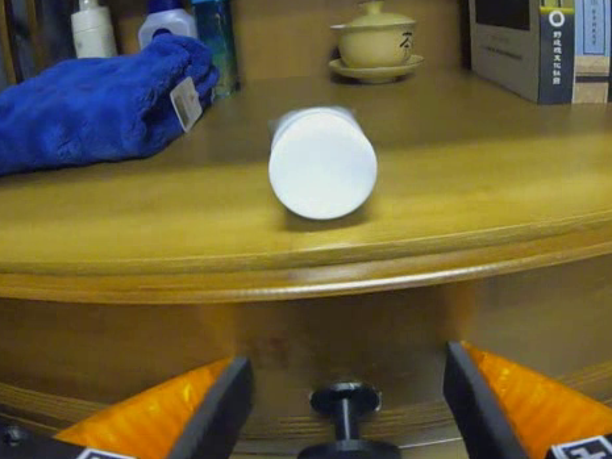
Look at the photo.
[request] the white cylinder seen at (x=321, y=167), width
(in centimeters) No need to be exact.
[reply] 4 centimetres or so.
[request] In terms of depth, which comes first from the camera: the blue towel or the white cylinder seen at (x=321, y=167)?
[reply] Looks like the white cylinder.
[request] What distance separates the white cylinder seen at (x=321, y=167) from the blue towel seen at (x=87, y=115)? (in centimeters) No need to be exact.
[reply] Around 18 centimetres, point to point.
